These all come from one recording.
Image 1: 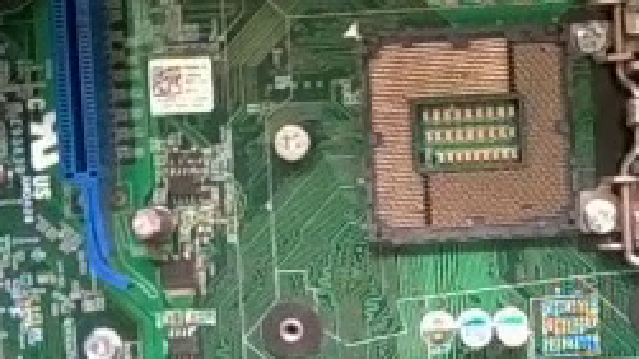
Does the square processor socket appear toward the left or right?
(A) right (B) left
A
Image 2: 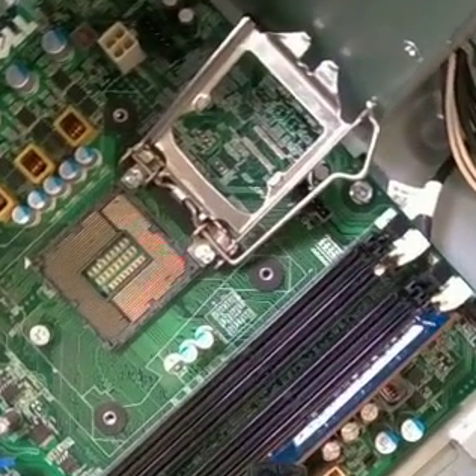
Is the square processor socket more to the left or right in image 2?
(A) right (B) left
B
